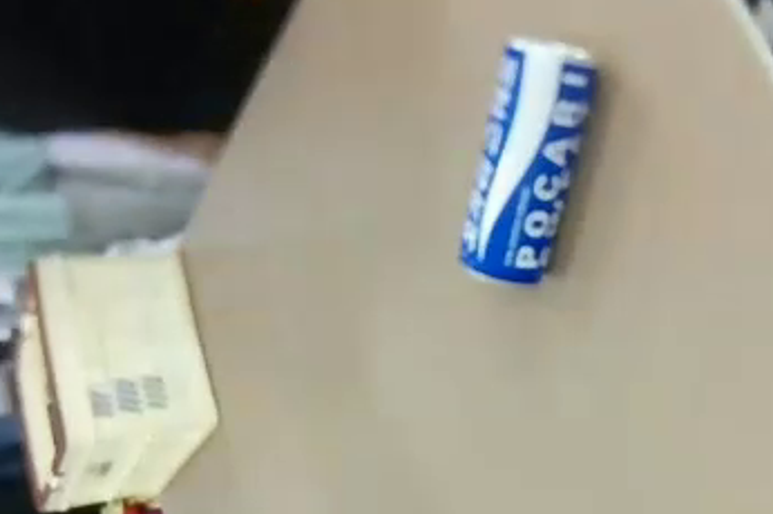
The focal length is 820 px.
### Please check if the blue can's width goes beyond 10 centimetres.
No

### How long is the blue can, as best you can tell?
The true length of the blue can, not its pixel size, is 14 centimetres.

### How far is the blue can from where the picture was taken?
The estimated depth of the blue can from the camera is 44 centimetres.

